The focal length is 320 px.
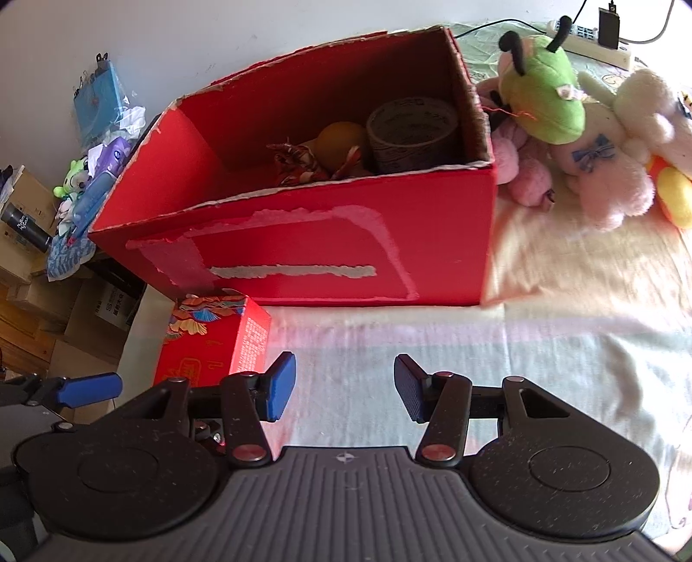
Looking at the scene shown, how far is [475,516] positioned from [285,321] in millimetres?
209

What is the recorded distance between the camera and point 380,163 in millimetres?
239

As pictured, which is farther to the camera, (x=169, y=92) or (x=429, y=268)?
(x=169, y=92)

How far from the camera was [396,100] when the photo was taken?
0.248 m

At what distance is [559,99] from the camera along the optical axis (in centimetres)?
13.4

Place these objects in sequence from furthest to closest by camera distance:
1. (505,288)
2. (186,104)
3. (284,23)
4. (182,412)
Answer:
(284,23)
(186,104)
(505,288)
(182,412)

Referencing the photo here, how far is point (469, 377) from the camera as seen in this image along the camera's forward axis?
178 millimetres

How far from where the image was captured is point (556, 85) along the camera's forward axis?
0.133 metres

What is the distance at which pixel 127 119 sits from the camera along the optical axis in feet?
1.842

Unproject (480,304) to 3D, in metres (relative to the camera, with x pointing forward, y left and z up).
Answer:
(0.196, -0.087, -0.015)

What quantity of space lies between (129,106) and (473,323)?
0.853m

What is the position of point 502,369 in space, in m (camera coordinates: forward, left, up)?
(0.173, -0.094, -0.053)

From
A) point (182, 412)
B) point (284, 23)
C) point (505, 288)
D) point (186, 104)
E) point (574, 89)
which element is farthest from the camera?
point (284, 23)

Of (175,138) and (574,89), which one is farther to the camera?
(175,138)

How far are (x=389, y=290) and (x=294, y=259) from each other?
6.0 centimetres

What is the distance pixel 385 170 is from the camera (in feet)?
0.784

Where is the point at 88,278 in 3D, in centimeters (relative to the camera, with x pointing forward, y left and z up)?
(89.1, 93.4, 0.6)

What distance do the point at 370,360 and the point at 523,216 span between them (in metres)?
0.155

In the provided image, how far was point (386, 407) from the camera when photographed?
0.186 m

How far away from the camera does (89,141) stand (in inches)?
22.87

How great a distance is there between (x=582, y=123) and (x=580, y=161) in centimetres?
5.0

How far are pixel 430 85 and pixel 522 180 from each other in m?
0.115

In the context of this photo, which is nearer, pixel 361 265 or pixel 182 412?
pixel 182 412
